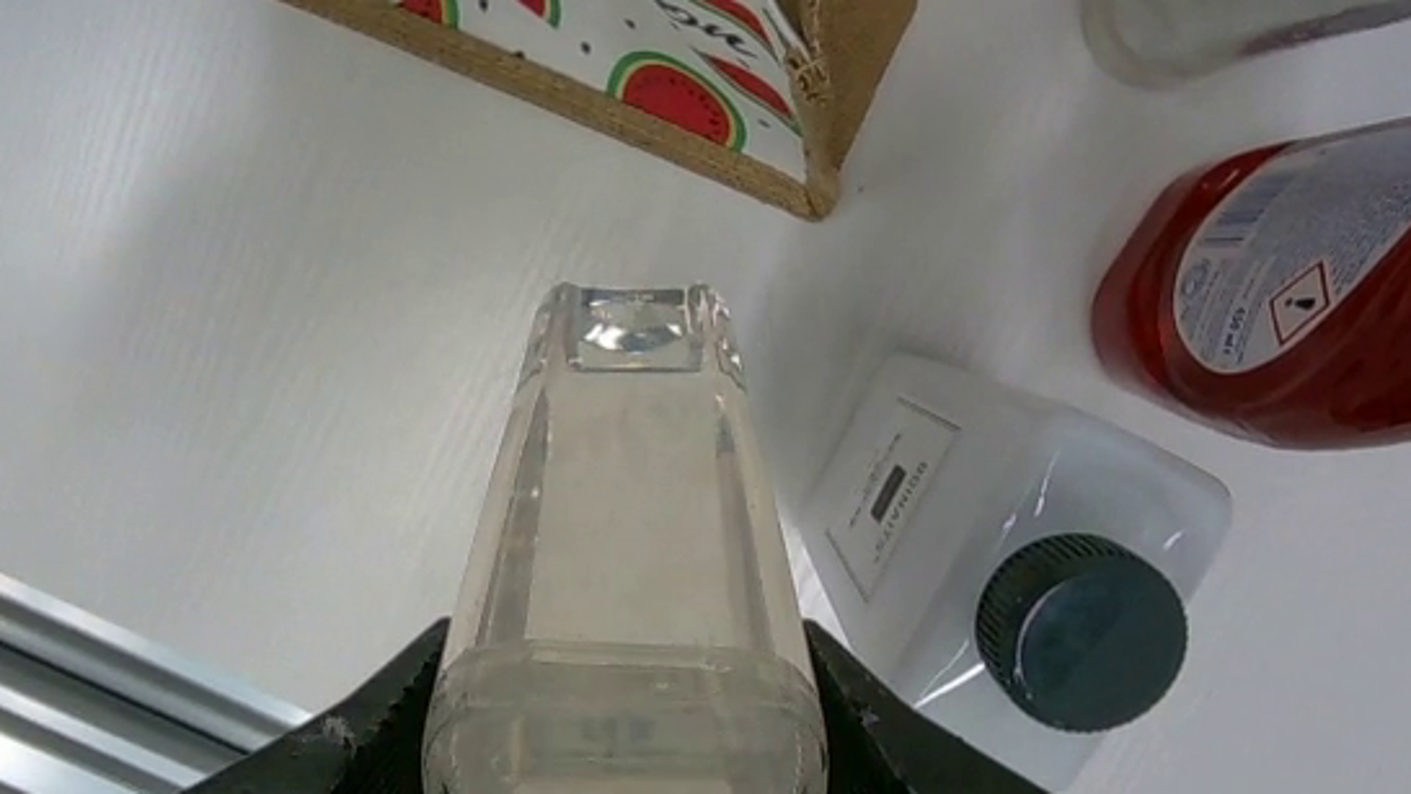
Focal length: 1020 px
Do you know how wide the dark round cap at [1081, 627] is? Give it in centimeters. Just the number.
3.6
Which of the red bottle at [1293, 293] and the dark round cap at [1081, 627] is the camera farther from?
red bottle
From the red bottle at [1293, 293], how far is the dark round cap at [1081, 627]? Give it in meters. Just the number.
0.125
